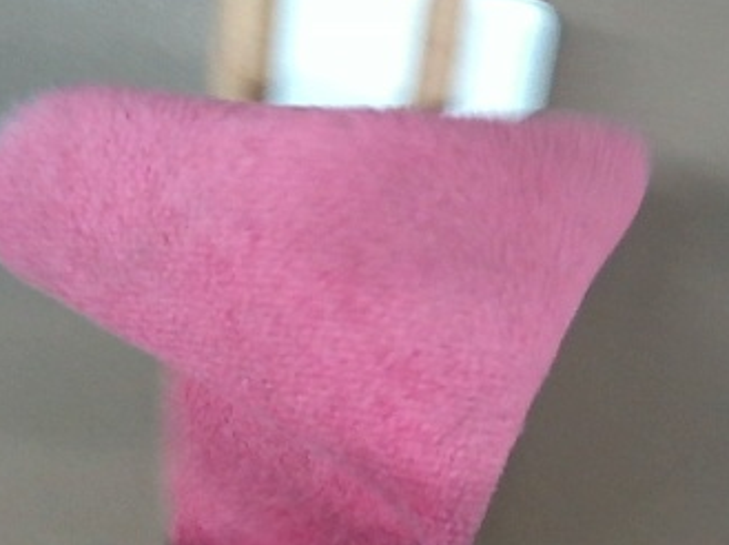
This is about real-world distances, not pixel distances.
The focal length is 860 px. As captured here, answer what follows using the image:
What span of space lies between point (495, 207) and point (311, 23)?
0.594 ft

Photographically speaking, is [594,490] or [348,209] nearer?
[348,209]

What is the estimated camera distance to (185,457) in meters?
0.184

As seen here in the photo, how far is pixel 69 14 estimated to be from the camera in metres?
0.353

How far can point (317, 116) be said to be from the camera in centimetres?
17.8

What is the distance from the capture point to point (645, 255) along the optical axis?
327mm

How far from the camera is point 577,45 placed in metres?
0.317

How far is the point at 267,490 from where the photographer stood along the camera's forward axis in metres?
0.176

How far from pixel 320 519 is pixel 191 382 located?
39 millimetres

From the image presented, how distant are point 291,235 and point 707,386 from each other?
9.12 inches

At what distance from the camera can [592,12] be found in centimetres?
31.4

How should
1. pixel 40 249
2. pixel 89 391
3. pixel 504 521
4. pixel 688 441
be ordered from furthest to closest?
1. pixel 89 391
2. pixel 504 521
3. pixel 688 441
4. pixel 40 249

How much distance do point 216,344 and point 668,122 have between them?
0.712ft

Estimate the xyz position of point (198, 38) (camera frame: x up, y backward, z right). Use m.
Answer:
(0.089, -0.345, -0.062)

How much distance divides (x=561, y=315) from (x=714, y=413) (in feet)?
0.685

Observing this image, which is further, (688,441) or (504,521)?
(504,521)

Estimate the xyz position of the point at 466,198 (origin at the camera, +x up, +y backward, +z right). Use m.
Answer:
(0.014, -0.169, 0.020)

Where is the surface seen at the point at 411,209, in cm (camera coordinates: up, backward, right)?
(1.2, -16.7, 0.9)

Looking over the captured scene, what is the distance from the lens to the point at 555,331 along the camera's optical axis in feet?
0.521

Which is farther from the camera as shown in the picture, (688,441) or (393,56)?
(688,441)

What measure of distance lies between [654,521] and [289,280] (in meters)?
0.251

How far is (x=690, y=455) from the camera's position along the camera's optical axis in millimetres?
339

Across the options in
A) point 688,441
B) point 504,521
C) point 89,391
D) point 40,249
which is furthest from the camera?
point 89,391
